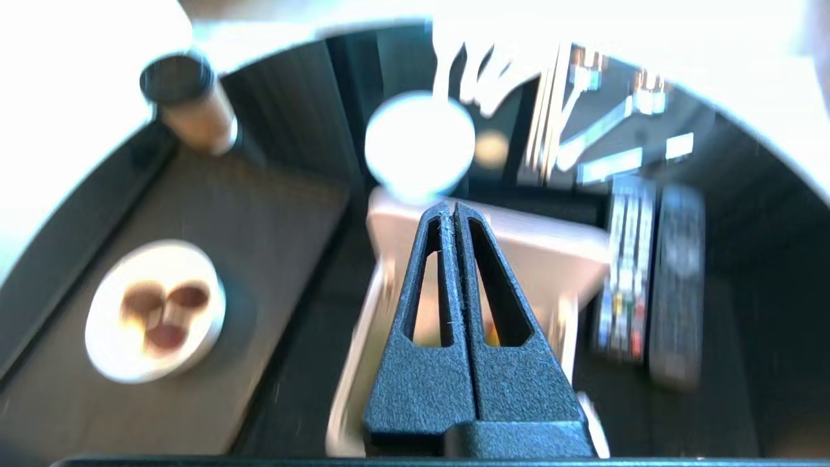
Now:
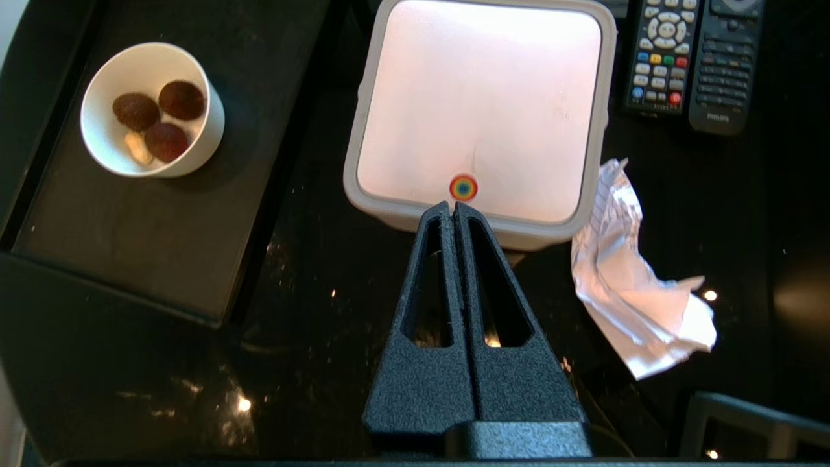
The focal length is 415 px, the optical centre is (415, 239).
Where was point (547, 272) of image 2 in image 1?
out of view
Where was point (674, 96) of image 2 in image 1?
[635, 346]
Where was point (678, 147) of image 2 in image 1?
[641, 393]
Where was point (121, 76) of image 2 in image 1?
[136, 278]
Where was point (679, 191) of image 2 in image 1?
[644, 438]
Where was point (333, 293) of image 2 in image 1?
out of view
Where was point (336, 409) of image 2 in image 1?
out of view
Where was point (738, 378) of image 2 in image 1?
out of view
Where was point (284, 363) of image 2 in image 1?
out of view
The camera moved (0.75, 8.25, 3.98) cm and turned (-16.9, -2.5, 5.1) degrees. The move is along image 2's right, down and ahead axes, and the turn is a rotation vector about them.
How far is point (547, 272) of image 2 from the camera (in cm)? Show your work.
Same point in image 1: out of view, so can't triangulate
Depth by eye ≈ 33.0 cm
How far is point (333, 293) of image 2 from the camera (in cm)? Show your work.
Same point in image 1: out of view, so can't triangulate
Depth by eye ≈ 34.3 cm
